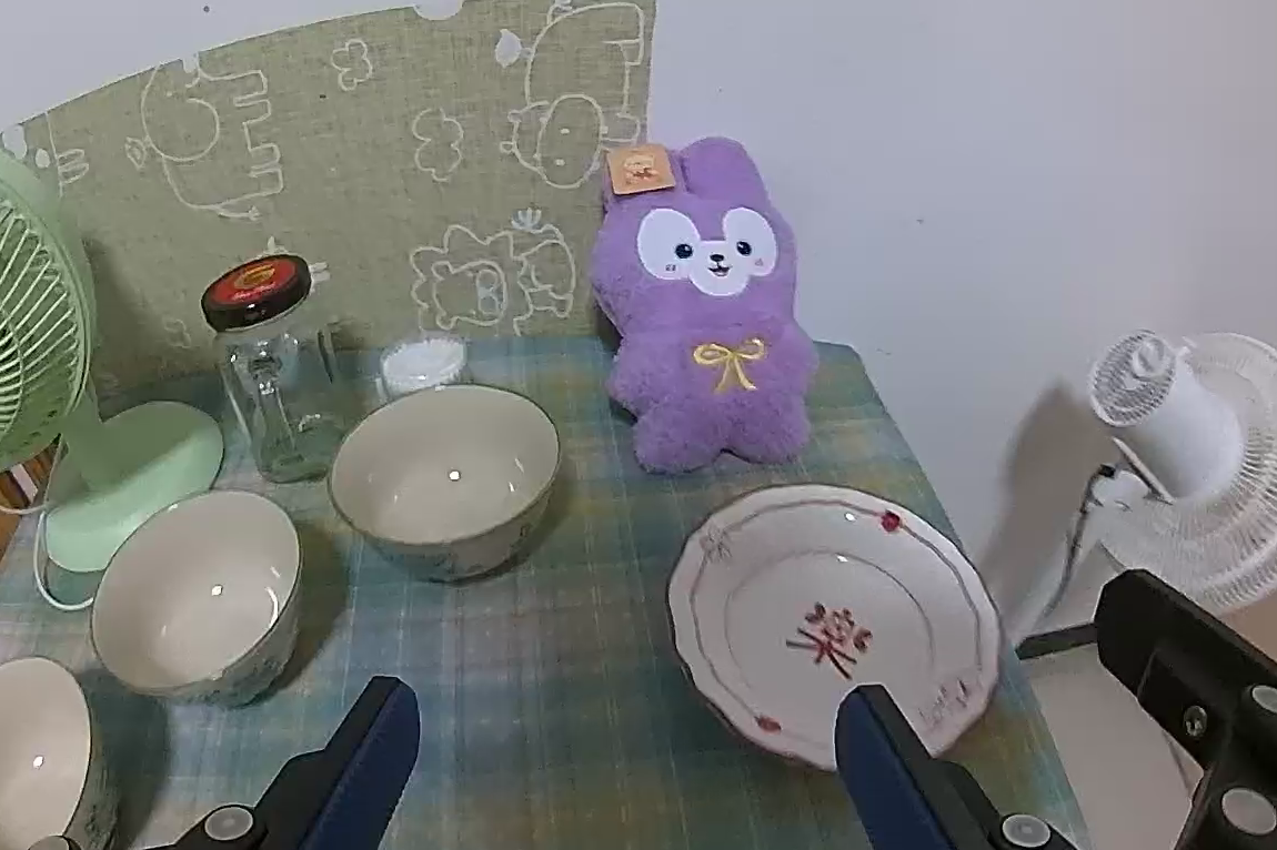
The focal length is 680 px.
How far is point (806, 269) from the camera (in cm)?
51.4
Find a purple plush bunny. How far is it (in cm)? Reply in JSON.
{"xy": [694, 264], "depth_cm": 39.6}
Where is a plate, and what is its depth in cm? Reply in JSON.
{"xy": [805, 590], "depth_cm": 36.5}
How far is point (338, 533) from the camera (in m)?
0.400
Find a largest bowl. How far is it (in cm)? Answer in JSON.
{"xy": [448, 475], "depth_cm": 38.9}
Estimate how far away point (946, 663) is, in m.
0.320
